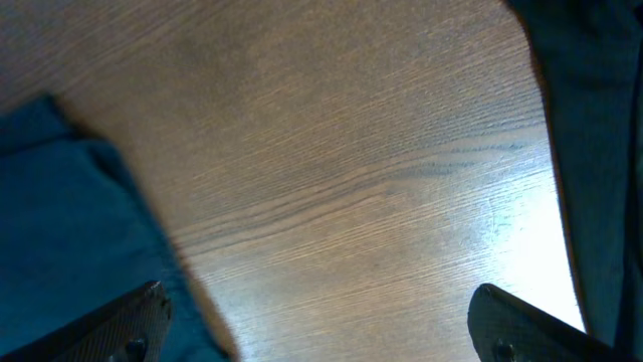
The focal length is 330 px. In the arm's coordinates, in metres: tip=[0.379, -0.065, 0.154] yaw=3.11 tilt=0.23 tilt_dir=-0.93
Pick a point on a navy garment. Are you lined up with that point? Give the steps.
Navy garment: pixel (85, 249)
Going straight down, the gripper lands at: (350, 173)
Gap right in the picture ≈ -0.252 m
Gap up in the picture ≈ -0.085 m
Picture right, in the arm's axes = (cos(yaw), sin(yaw)) = (cos(3.11), sin(3.11)) = (-1.000, 0.032)
Picture up, in the arm's axes = (-sin(yaw), cos(yaw)) = (-0.032, -1.000)
Move = gap right × picture right + gap up × picture up = -0.252 × (-1.000, 0.032) + (-0.085) × (-0.032, -1.000) = (0.255, 0.077) m
Goal = tip + move = (0.379, -0.065) + (0.255, 0.077) = (0.634, 0.012) m
Distance to move = √(0.255² + 0.077²) = 0.266 m
Lined up (within 0.02 m)? 0.266 ≥ 0.02, so no
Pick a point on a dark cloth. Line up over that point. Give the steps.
Dark cloth: pixel (586, 33)
Going straight down, the gripper lands at: (350, 173)
Gap right in the picture ≈ 0.141 m
Gap up in the picture ≈ 0.096 m
Picture right, in the arm's axes = (cos(yaw), sin(yaw)) = (cos(3.11), sin(3.11)) = (-1.000, 0.032)
Picture up, in the arm's axes = (-sin(yaw), cos(yaw)) = (-0.032, -1.000)
Move = gap right × picture right + gap up × picture up = 0.141 × (-1.000, 0.032) + 0.096 × (-0.032, -1.000) = (-0.144, -0.091) m
Goal = tip + move = (0.379, -0.065) + (-0.144, -0.091) = (0.235, -0.156) m
Distance to move = √((-0.144)² + (-0.091)²) = 0.170 m
Lined up before the move (within 0.02 m)? 0.170 ≥ 0.02, so no
